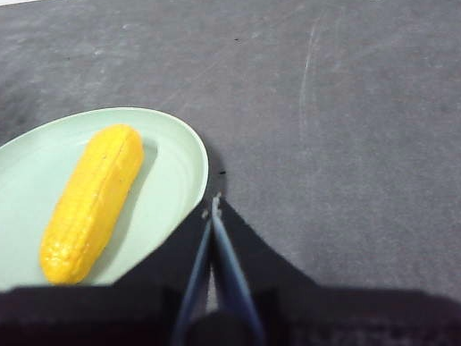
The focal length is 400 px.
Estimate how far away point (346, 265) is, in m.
0.236
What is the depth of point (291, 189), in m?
0.290
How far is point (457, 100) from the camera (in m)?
0.339
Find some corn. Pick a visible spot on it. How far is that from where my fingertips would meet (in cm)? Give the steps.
Where the fingertips would meet: pixel (212, 208), depth ≈ 13.4 cm
Corn: pixel (89, 206), depth ≈ 25.3 cm
Ahead = object depth - fingertip depth = 25.3 - 13.4 = 11.9 cm
Right of the fingertips ≈ -7.7 cm
Down from the fingertips ≈ 2.2 cm
Total distance = √(ahead² + right² + down²) = √(11.9² + (-7.7)² + 2.2²) = 14.3 cm
